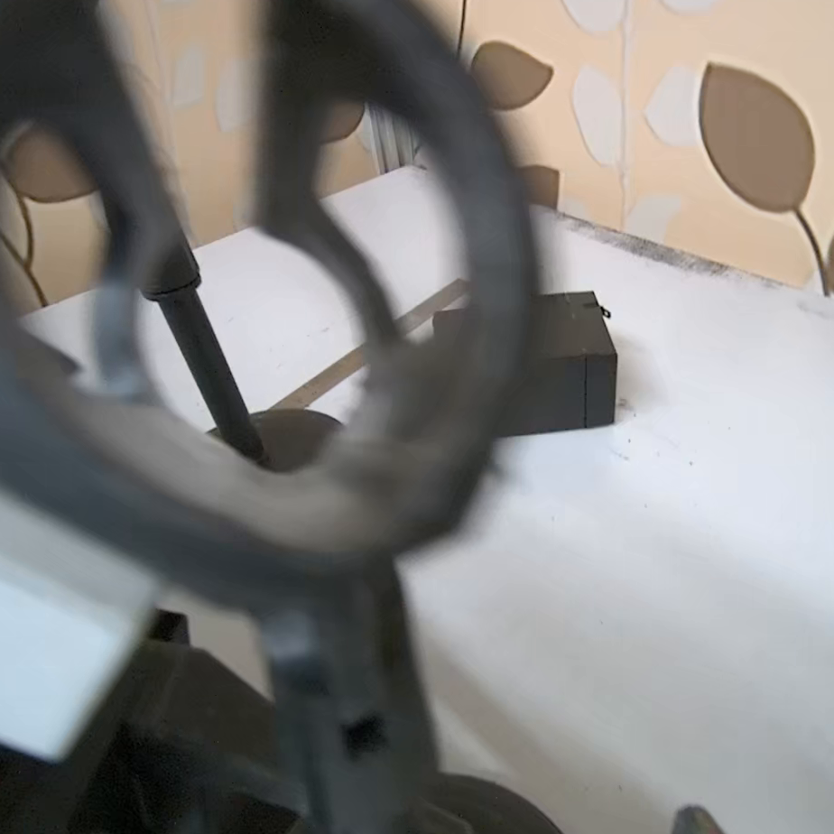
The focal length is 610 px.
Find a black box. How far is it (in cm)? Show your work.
Location: (571, 373)
Endpoints: (558, 294), (558, 430)
Span in pixels = 430 - 294 = 136 px
Actual span ≈ 7.8 cm
Distance from the camera = focal length · actual span / span in pixels = 610 · 7.8 / 136 = 35.0 cm
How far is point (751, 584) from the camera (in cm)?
27.5
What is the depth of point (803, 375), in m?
0.379
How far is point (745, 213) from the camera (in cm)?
46.9
